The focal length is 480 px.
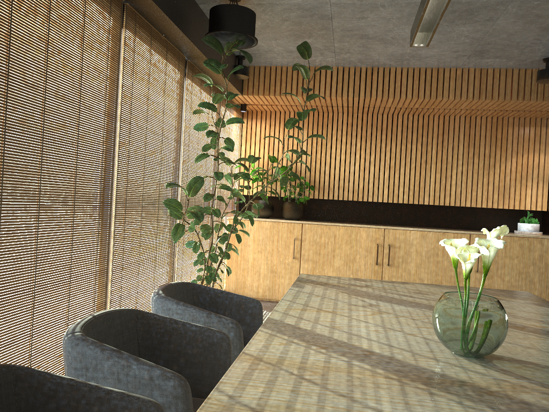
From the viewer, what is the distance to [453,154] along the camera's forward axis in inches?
297

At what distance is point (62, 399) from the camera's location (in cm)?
157

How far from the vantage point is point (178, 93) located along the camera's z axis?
5095 millimetres

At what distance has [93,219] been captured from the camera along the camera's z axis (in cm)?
381

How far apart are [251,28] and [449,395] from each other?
3.84m

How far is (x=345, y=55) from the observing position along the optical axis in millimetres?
6199

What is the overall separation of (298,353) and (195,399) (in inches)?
31.4

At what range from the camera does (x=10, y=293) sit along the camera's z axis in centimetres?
271

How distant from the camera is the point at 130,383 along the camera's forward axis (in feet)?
6.12

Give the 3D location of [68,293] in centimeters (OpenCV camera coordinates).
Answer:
(-142, 60, 328)

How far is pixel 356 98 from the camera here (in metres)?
6.70

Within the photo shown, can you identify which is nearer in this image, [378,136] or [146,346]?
[146,346]

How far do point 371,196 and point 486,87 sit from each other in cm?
233

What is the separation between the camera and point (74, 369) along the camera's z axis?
6.34 feet

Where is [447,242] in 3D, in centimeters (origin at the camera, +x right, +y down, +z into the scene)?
(75, 16, 207)

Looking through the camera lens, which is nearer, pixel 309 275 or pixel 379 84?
pixel 309 275

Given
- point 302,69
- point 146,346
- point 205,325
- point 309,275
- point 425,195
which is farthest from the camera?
point 425,195

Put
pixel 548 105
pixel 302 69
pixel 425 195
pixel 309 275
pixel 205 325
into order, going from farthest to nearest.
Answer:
pixel 425 195 > pixel 548 105 > pixel 302 69 > pixel 309 275 > pixel 205 325

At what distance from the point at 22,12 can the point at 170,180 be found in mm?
2506

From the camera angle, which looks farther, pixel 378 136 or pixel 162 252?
pixel 378 136

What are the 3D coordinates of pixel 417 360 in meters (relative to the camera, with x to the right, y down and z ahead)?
(0.56, 0.60, 1.86)

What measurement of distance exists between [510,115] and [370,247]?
295 cm

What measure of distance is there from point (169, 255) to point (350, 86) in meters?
3.49
